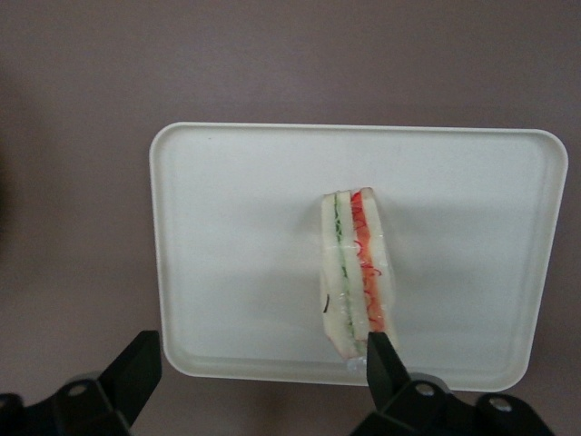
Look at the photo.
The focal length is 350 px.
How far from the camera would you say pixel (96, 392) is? approximately 0.104 meters
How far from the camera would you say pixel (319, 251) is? approximately 0.352 meters
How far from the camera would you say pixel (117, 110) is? approximately 0.333 meters
